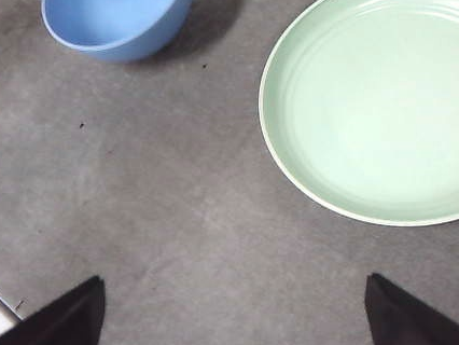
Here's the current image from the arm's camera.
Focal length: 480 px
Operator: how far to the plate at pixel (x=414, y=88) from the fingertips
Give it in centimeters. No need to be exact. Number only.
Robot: 28
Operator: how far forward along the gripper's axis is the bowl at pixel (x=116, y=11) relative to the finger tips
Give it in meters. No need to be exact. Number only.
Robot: 0.38
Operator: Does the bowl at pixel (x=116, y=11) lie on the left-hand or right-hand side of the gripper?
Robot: left
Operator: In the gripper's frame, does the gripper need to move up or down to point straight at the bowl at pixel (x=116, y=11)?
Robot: up
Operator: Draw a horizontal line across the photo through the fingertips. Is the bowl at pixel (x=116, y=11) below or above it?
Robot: above
